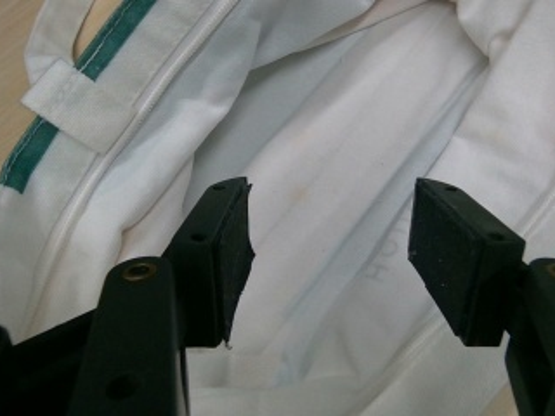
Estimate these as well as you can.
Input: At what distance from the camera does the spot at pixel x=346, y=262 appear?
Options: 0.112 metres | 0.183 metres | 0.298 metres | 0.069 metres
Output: 0.183 metres
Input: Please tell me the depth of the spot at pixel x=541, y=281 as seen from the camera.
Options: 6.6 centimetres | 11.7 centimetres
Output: 6.6 centimetres
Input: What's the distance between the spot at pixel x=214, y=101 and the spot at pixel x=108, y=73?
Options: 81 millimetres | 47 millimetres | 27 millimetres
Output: 47 millimetres
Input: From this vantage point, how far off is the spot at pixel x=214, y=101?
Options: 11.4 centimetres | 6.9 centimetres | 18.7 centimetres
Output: 18.7 centimetres
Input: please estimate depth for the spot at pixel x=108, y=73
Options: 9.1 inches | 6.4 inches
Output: 6.4 inches
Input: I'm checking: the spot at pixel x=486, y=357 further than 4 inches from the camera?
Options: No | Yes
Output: Yes
